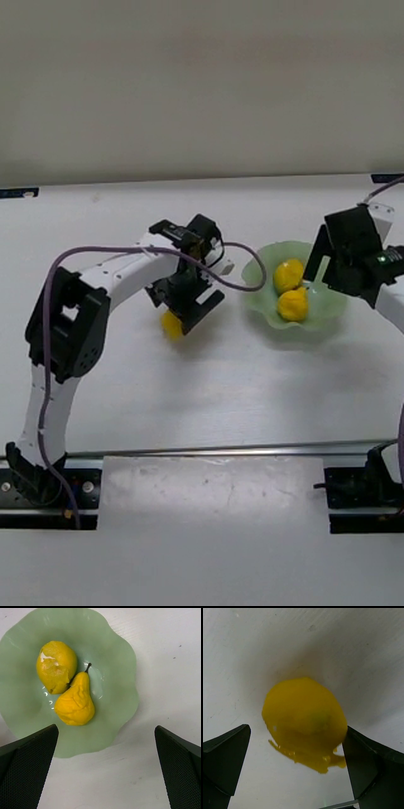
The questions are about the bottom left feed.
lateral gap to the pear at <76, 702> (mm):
left by 49
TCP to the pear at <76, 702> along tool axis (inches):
3
